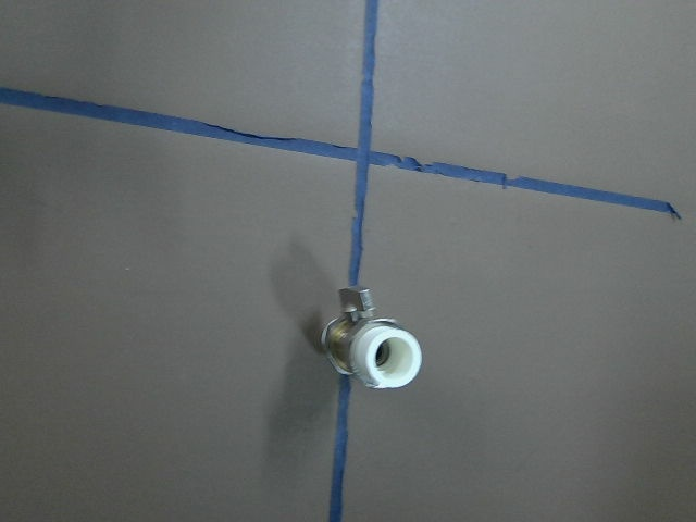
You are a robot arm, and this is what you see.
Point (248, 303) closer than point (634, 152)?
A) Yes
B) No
A)
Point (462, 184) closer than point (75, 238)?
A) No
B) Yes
A)
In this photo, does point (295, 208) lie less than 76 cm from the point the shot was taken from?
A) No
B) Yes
B)
